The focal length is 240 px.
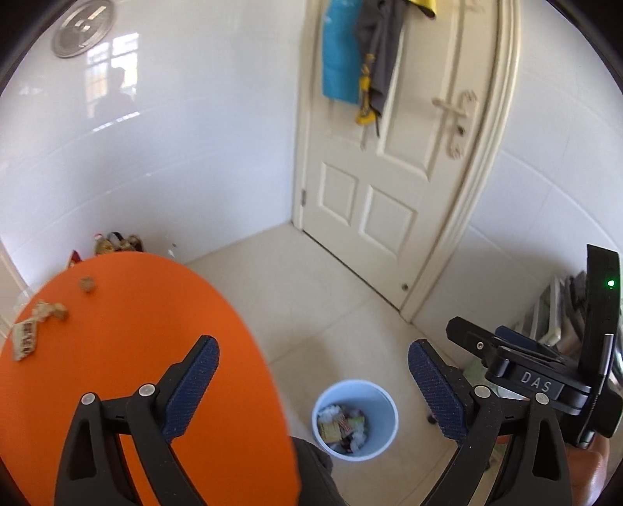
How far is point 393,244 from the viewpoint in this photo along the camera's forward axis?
1042 mm

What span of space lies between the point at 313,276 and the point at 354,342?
424 mm

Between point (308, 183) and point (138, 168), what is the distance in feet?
2.988

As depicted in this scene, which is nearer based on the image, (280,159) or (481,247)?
(481,247)

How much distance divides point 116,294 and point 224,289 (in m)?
0.913

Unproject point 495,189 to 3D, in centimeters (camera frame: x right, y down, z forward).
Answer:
(58.3, -23.3, 57.7)

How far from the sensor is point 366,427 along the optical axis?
683 millimetres

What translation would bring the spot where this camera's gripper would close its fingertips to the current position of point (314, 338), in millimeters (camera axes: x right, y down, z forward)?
(16, 290, 905)

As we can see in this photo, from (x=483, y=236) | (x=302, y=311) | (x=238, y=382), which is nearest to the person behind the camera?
(x=238, y=382)

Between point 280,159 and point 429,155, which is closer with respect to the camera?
point 429,155

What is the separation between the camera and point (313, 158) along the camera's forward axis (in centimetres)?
121.8

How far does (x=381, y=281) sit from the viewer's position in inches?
47.23

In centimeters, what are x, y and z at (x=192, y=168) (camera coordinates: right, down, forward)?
(-56.5, -45.9, 101.1)

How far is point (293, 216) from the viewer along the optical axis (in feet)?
5.265

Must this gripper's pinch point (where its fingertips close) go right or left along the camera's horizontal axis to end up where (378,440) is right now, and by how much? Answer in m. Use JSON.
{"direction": "right", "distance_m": 0.213}

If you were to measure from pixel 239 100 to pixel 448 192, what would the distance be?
0.994 metres

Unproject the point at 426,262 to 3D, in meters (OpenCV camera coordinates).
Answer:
(0.483, -0.008, 0.931)

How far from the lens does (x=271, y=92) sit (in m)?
1.002

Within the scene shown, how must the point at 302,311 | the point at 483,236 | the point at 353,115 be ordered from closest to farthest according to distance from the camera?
the point at 483,236
the point at 353,115
the point at 302,311

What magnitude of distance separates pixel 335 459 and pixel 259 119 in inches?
60.00

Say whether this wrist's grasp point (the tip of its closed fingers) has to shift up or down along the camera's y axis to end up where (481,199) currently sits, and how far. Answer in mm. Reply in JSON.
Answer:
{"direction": "up", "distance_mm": 245}

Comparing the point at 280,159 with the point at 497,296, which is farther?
the point at 280,159

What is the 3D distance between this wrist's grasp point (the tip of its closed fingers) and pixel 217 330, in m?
0.181

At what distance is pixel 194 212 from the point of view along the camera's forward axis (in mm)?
1162

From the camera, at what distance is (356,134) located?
3.083 feet

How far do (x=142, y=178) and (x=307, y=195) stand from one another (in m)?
0.911

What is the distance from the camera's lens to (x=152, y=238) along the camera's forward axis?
1.067 metres
